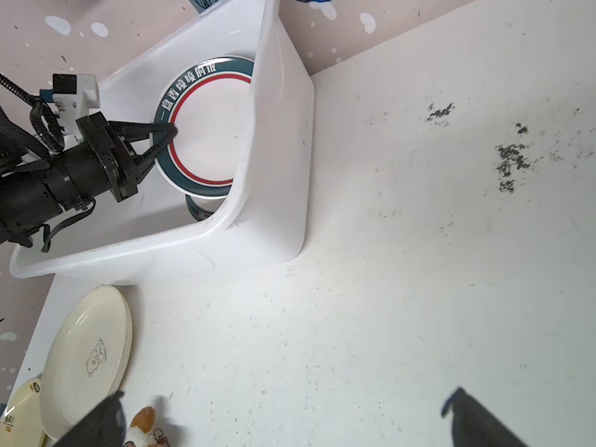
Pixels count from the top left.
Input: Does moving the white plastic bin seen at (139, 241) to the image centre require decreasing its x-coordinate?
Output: no
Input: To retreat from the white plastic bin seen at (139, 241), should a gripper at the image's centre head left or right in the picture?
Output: right
